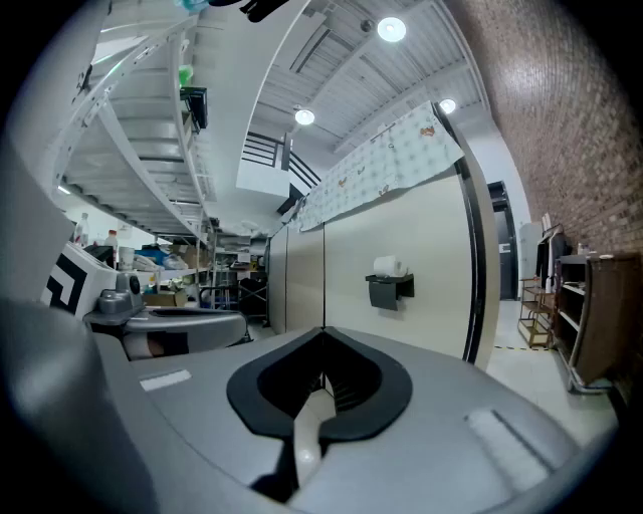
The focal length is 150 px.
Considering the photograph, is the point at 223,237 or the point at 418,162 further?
the point at 223,237

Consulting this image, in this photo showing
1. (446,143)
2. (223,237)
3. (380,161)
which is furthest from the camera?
(223,237)

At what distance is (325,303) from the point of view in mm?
928

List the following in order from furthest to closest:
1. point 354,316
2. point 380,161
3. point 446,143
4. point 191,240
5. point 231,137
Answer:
1. point 191,240
2. point 231,137
3. point 354,316
4. point 380,161
5. point 446,143

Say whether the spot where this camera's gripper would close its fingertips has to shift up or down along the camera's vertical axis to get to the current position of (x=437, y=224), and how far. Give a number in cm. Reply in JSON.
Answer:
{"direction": "up", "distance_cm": 14.2}

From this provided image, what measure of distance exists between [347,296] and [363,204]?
476 mm

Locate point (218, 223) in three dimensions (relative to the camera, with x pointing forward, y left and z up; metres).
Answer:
(2.252, 1.778, 0.484)

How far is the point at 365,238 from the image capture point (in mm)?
686

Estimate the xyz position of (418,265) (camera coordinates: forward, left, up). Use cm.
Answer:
(47.2, -33.0, -4.8)

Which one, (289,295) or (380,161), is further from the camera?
(289,295)

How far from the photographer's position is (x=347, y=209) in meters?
0.778

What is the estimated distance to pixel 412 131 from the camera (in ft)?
1.503

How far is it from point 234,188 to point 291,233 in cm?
155.5

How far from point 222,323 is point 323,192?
3.373 feet

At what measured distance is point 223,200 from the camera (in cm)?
246.9

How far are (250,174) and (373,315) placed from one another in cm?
274.1

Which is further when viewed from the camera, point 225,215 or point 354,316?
point 225,215

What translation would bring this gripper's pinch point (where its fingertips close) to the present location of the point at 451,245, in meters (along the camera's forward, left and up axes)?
(0.275, -0.401, 0.072)

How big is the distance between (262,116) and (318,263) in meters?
4.391

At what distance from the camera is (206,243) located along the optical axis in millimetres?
1899

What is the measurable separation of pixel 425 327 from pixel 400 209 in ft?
1.450

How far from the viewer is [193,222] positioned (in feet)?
4.913

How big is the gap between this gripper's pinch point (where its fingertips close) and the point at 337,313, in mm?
788

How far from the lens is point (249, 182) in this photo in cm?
226.0

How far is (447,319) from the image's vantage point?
1.209 feet

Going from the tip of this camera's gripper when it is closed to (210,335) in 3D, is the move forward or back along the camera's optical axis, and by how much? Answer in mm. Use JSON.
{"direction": "back", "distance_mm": 20}

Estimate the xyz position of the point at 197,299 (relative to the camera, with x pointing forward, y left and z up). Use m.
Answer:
(1.352, 1.393, -0.533)
